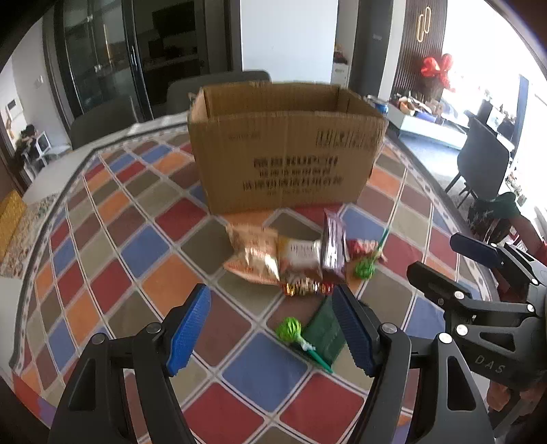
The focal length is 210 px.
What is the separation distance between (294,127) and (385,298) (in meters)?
0.226

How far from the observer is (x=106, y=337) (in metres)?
0.062

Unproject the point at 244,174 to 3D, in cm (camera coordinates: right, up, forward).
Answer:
(-3.2, 6.9, 24.2)

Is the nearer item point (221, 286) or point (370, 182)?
point (221, 286)

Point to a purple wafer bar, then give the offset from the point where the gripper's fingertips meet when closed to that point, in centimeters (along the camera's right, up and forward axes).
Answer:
(333, 244), offset (7.5, 2.1, 11.5)

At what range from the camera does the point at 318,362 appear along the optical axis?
170 millimetres

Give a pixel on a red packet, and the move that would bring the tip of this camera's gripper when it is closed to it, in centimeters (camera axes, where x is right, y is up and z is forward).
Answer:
(362, 246), offset (11.5, 1.7, 11.6)

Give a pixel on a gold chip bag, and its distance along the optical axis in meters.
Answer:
(255, 254), 0.221 meters

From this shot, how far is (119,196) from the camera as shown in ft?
1.091

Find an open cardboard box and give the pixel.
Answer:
(287, 150)

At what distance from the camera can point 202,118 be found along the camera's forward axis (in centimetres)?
24.9

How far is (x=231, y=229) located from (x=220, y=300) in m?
0.087

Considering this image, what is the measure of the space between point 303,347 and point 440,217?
35.0 centimetres

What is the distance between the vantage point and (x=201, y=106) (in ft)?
0.802

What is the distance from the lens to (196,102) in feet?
0.708

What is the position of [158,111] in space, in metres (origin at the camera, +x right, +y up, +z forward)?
(-1.627, 1.759, 2.365)

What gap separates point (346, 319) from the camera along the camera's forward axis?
0.295 feet

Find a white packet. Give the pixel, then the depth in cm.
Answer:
(300, 254), 23.3 cm

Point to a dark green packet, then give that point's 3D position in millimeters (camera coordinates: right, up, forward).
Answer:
[323,336], at (53, -106, 191)

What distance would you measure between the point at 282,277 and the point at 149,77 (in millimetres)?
3589

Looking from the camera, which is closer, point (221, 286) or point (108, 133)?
point (221, 286)

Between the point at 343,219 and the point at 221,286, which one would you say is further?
the point at 343,219

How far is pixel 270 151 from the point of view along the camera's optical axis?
0.219 m
